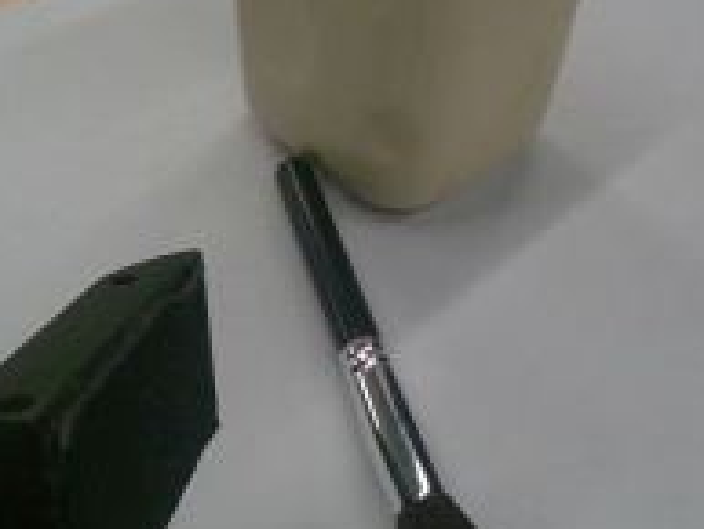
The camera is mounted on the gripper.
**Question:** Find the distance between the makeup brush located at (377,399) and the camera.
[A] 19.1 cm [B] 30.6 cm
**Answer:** [A]

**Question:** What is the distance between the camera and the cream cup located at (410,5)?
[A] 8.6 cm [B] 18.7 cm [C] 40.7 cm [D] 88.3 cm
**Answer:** [B]

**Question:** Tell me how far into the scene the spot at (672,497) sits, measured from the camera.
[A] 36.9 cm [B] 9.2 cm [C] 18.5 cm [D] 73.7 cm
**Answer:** [C]

